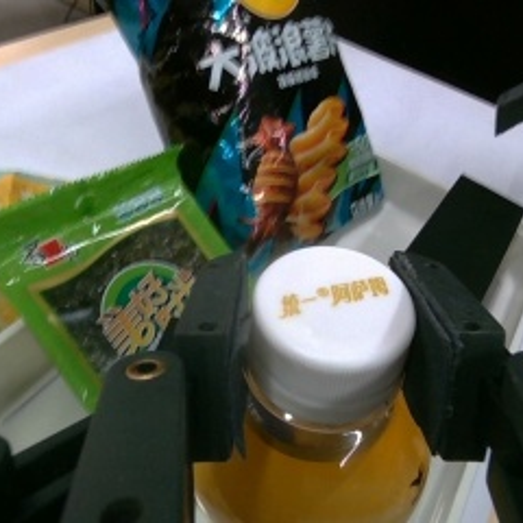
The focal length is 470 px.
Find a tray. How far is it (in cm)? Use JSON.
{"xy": [29, 406], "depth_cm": 22.9}
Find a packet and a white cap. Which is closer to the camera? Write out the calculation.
Packet: pixel (92, 253), depth: about 22.8 cm
White cap: pixel (334, 314), depth: about 8.4 cm
Compare the depths: 8.4 < 22.8
Closer: white cap
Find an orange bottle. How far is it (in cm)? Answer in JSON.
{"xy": [334, 465], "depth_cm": 8.7}
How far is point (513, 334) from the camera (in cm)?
27.6
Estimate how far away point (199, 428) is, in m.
0.076
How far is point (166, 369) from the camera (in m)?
0.070
